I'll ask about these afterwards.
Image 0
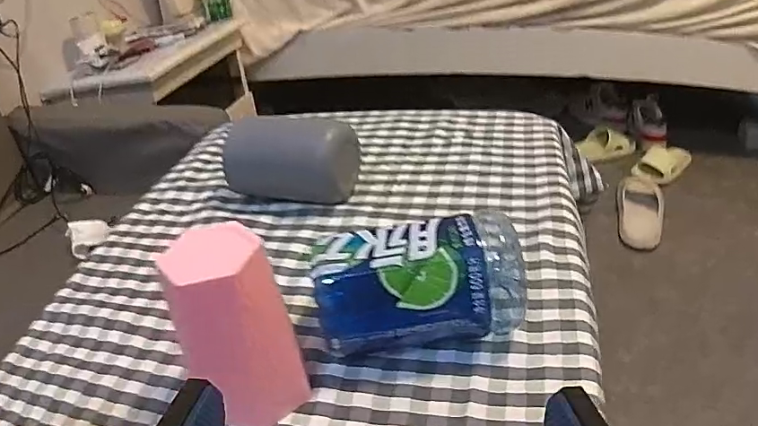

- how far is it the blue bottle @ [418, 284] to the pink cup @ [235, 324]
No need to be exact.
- 94 millimeters
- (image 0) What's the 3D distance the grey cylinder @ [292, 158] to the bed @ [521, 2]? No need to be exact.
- 1172 millimeters
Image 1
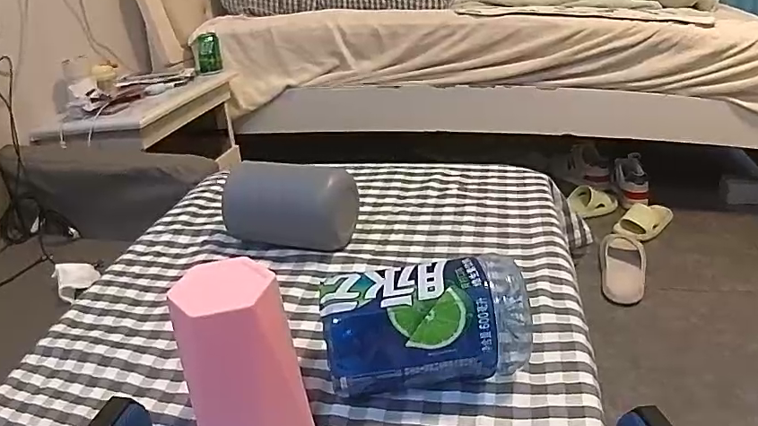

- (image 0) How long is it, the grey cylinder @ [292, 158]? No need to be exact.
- 117 millimeters
